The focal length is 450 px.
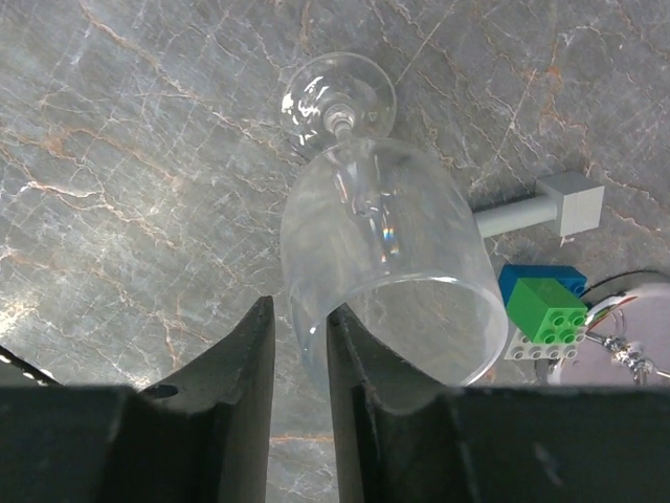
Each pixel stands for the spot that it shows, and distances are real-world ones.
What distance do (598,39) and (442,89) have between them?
0.339 feet

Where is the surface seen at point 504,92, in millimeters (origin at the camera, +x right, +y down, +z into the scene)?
(107, -101, 293)

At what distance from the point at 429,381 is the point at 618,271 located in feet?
1.261

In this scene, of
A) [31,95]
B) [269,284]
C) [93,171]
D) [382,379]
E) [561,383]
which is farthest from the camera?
[561,383]

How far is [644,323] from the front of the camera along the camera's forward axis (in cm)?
40.7

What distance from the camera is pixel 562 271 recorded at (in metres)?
0.370

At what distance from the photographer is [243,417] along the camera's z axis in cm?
8.6

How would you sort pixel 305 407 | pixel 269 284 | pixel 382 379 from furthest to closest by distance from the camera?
pixel 305 407 > pixel 269 284 > pixel 382 379

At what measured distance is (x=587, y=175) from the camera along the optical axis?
1.117 ft

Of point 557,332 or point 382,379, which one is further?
point 557,332

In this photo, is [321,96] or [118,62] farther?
[321,96]

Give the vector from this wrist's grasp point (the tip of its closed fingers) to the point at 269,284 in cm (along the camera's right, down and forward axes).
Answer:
(-3.6, 0.6, 17.4)

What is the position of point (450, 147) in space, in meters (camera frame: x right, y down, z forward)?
(0.076, -0.069, 0.303)

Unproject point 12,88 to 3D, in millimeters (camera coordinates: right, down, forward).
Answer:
(-171, -86, 227)

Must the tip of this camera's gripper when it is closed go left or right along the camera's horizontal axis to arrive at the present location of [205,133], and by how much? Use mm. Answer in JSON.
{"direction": "left", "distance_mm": 65}

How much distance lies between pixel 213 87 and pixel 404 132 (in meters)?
0.121

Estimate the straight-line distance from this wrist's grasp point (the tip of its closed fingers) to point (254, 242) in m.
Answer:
0.162

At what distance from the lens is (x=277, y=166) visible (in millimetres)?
282

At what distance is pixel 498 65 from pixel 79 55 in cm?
24.1

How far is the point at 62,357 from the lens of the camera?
1.024 feet

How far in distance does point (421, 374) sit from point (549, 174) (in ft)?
0.957

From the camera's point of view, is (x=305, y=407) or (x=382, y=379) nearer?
(x=382, y=379)

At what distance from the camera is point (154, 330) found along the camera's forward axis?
1.046 ft

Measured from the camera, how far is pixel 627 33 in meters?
0.293

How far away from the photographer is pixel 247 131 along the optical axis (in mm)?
267

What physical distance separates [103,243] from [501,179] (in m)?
0.272

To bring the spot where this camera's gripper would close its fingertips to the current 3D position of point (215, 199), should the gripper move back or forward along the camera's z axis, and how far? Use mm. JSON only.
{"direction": "forward", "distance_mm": 133}
